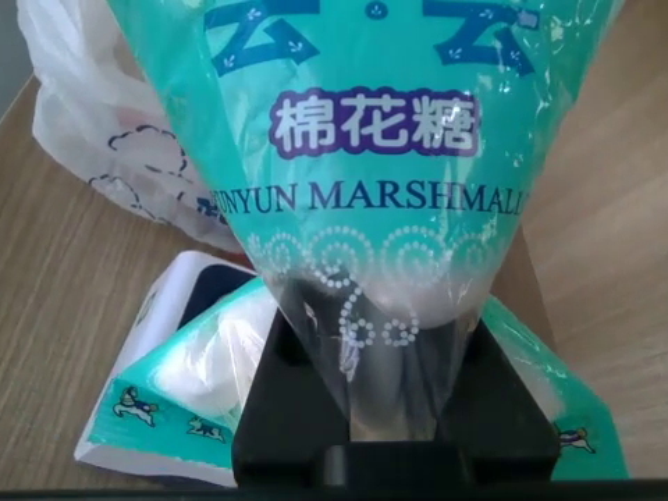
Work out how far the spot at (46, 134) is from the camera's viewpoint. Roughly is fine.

It's 0.25 m away.

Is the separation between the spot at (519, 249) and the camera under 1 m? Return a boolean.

True

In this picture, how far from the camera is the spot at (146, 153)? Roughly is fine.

Its depth is about 0.25 m.

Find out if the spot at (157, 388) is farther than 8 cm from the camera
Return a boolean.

True

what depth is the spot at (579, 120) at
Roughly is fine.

0.51 m, roughly.

